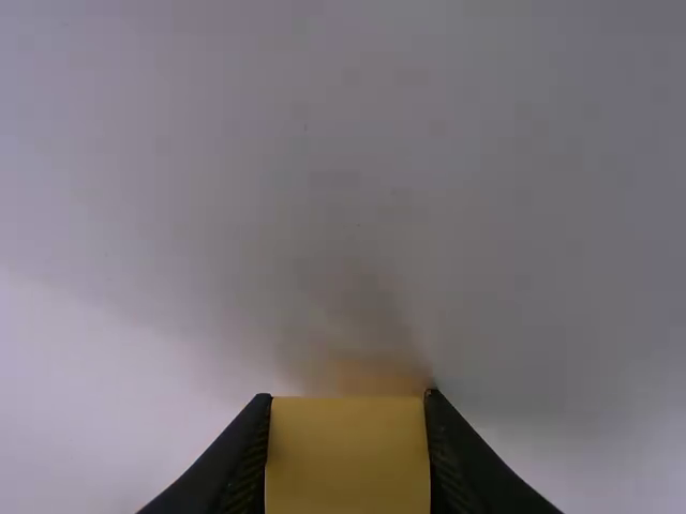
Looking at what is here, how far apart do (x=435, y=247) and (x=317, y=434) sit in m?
0.043

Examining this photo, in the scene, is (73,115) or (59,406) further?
(59,406)

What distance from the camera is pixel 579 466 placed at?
9.7 centimetres

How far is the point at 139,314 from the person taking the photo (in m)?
0.107

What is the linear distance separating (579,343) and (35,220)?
0.117 meters

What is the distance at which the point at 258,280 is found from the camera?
87 millimetres

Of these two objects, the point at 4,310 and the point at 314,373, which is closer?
the point at 314,373

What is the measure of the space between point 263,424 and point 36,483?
0.270m

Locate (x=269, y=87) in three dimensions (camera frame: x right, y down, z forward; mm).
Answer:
(-11, -25, 61)

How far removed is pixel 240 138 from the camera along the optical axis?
6.7cm

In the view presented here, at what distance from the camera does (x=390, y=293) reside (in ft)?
0.260

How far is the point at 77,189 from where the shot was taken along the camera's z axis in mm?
85

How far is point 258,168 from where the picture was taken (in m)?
0.070

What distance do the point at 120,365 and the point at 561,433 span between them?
122mm

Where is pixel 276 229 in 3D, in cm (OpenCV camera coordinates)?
(-1.2, -0.6, 7.7)

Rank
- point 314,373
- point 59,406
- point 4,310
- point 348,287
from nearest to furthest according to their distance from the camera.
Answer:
point 348,287
point 314,373
point 4,310
point 59,406

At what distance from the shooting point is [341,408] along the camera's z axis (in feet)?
0.279
